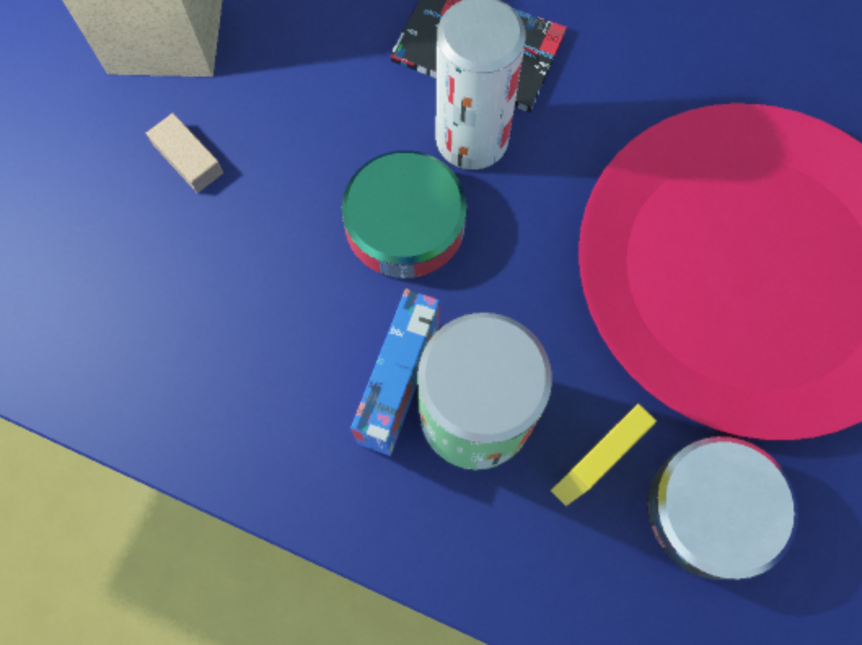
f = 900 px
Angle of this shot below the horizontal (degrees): 73
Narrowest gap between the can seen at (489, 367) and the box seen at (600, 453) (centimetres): 3
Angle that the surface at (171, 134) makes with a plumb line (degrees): 90
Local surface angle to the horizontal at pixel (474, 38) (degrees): 0
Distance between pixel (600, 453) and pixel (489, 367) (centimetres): 8
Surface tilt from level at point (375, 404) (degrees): 0
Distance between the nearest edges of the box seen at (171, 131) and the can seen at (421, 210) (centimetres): 10
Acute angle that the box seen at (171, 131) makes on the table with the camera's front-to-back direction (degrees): 42
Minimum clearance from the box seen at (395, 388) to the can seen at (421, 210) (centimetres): 3
